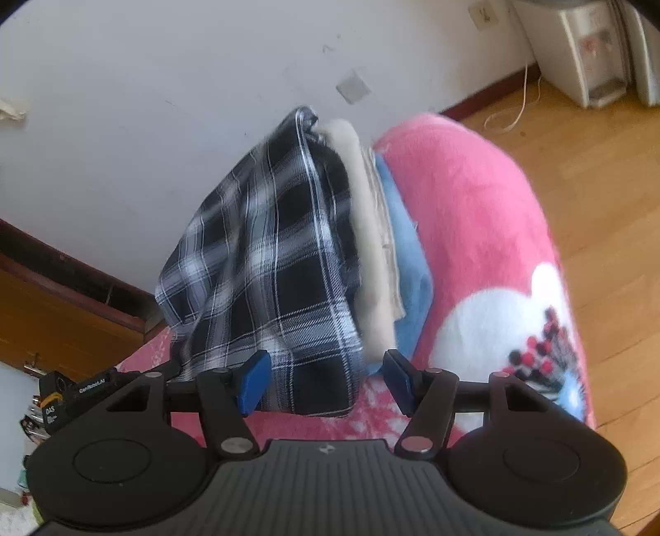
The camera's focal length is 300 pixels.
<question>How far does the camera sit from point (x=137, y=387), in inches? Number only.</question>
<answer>3</answer>
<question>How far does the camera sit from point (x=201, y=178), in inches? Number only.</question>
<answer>39</answer>
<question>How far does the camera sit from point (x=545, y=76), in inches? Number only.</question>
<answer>24</answer>
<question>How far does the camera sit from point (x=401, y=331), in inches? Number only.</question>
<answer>7</answer>
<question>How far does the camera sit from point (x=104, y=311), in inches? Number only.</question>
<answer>81</answer>
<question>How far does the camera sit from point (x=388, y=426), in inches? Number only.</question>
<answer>6</answer>
